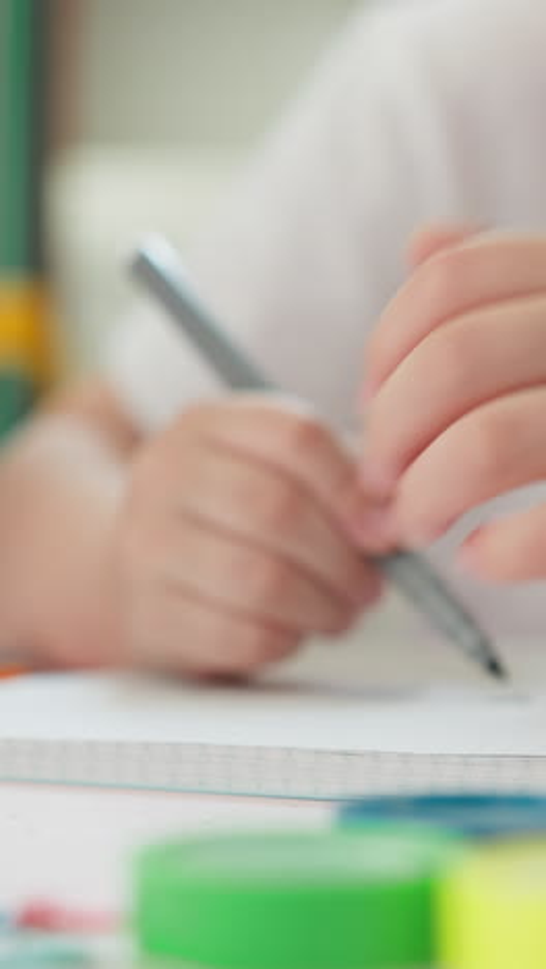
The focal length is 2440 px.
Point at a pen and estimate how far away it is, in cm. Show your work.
Position in the image: (251, 379)
Opposite edges: (139, 251), (499, 673)
Apparent span = sqrt((499 - 139)^2 + (673 - 251)^2) = 555 px
Real span: about 13.0 cm
Distance = focal length * real span / apparent span = 2440 * 13.0 / 555 = 57.2 cm
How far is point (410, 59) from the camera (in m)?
0.690
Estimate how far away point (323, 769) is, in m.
0.407
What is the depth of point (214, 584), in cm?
52.7
